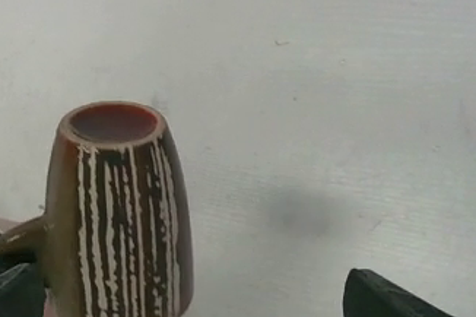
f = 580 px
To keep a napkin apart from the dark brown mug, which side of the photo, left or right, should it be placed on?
Right

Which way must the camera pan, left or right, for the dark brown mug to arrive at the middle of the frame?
Left

